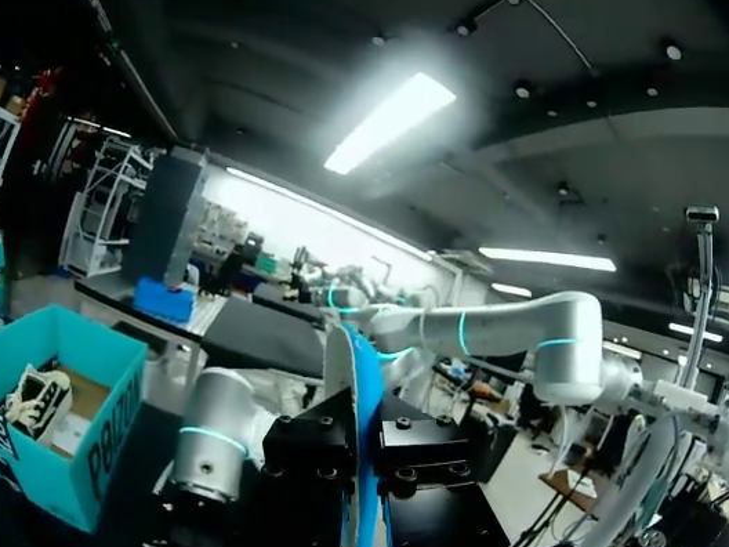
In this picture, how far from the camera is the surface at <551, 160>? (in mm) 2255
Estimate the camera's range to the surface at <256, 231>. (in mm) 4239
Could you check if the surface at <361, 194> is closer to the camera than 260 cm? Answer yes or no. no
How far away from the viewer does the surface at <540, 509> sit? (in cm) 138.3
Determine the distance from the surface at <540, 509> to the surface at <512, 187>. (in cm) 318.4
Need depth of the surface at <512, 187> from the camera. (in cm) 288.7
